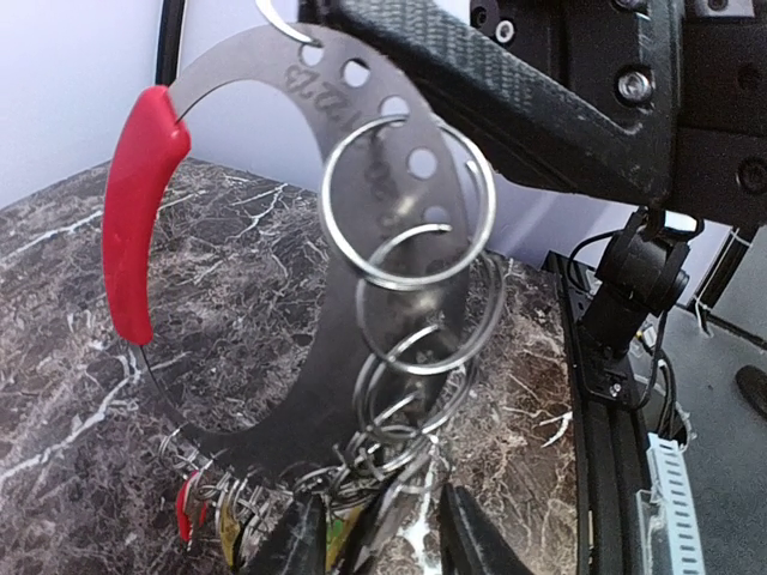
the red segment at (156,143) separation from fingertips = 0.10m
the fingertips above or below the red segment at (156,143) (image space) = below
